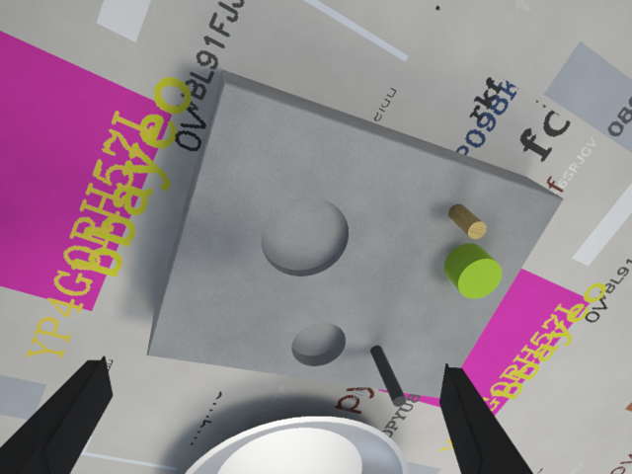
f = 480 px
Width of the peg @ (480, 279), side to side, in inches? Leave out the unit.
0.7

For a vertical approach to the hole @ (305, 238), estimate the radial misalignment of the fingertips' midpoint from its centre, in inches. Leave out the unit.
0.8

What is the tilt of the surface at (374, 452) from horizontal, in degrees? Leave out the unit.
32

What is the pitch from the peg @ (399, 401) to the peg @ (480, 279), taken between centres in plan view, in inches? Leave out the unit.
2.2

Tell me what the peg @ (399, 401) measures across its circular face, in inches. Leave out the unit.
0.2

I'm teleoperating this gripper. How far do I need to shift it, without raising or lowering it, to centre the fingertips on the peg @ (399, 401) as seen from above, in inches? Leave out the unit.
3.0

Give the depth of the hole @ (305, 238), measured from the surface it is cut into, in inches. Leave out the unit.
0.2

